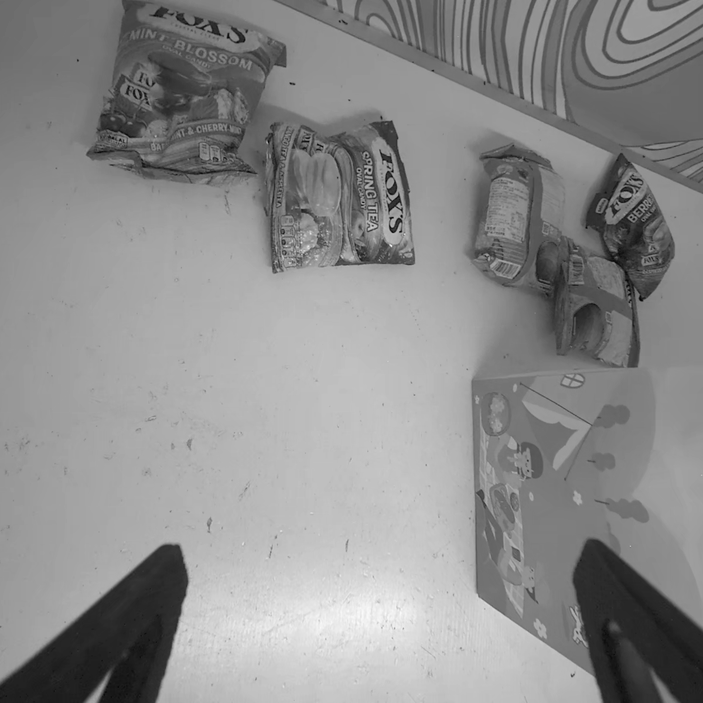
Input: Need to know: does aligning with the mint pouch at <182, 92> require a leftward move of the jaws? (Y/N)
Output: Y
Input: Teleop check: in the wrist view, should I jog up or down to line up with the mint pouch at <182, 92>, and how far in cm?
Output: up: 11.6 cm
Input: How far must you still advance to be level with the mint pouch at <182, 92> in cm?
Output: around 29.9 cm
